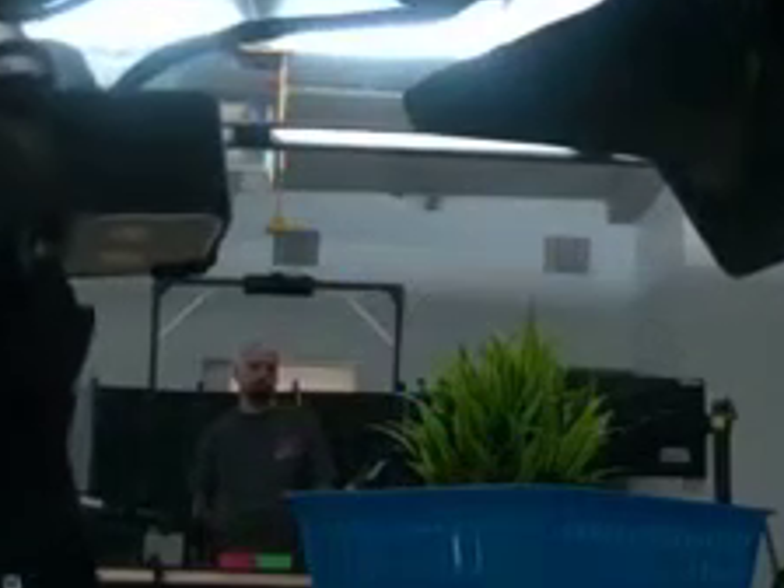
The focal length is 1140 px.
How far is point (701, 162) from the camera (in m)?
0.27
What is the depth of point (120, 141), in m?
0.26
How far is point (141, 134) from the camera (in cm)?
26.2
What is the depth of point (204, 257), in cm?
30.1
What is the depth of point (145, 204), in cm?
25.9
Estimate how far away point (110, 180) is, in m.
0.26
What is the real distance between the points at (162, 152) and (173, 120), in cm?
0.8
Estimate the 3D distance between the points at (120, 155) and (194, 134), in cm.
1.8
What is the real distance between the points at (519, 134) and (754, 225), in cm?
7.2
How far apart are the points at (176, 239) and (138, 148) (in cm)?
3.0
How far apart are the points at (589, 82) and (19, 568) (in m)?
0.16
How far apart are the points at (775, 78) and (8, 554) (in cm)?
20.4
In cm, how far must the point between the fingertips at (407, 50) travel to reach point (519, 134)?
3.3
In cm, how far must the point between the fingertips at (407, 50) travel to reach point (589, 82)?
4.5
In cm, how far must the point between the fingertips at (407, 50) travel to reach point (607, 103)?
4.7
